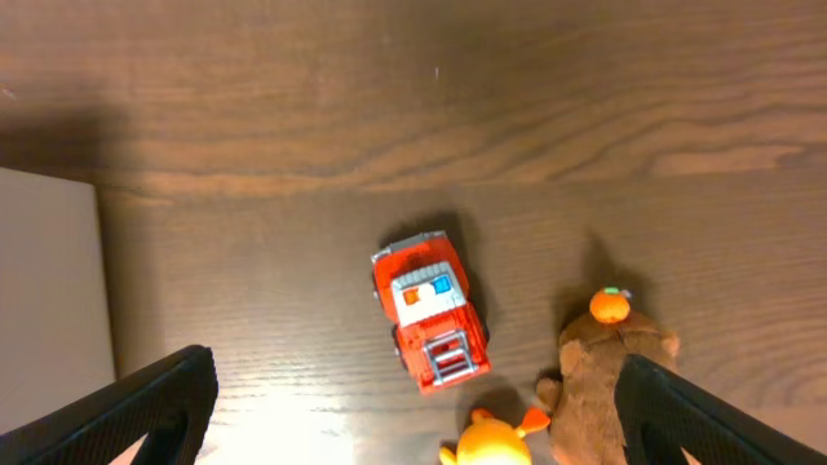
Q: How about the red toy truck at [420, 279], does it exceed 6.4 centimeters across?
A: No.
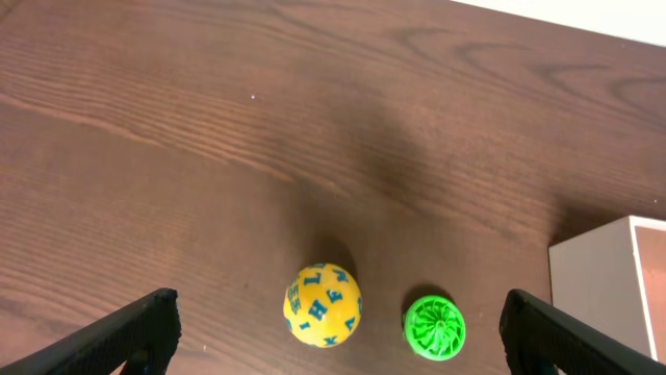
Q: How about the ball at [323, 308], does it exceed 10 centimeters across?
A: No.
